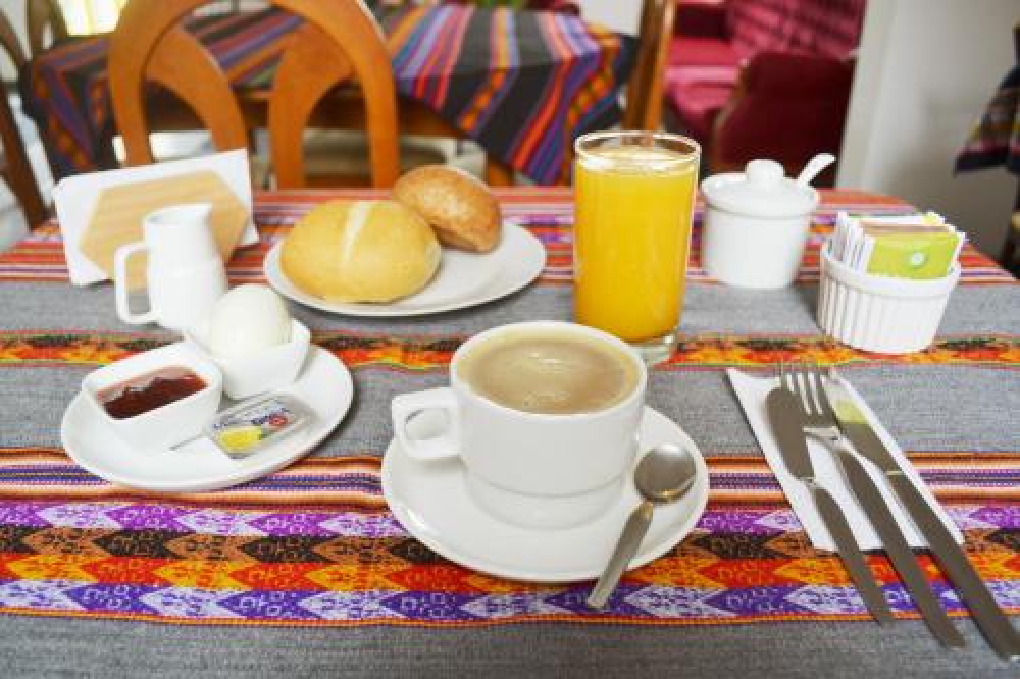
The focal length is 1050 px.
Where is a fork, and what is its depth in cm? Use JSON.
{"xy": [868, 496], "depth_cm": 49.4}
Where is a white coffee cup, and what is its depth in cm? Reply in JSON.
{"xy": [531, 441], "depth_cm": 44.5}
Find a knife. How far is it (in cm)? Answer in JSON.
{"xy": [823, 500], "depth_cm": 49.6}
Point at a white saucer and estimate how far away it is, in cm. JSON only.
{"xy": [525, 547], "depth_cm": 45.9}
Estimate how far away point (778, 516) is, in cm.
49.6
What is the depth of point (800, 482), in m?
0.51
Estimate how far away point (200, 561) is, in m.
0.47
